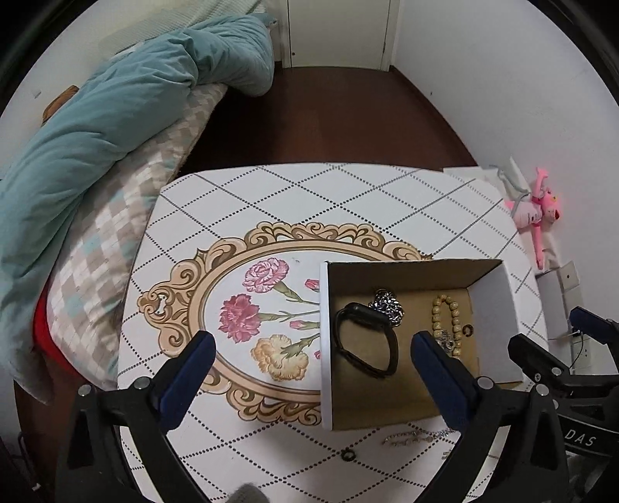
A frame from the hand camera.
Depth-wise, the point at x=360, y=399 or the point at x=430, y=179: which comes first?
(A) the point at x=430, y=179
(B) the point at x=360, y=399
(B) the point at x=360, y=399
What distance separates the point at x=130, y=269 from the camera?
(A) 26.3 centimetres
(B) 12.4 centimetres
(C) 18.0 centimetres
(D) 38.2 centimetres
(A) 26.3 centimetres
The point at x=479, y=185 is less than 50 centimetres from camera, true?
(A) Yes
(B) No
(A) Yes
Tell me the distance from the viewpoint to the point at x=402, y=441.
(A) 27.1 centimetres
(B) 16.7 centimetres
(B) 16.7 centimetres
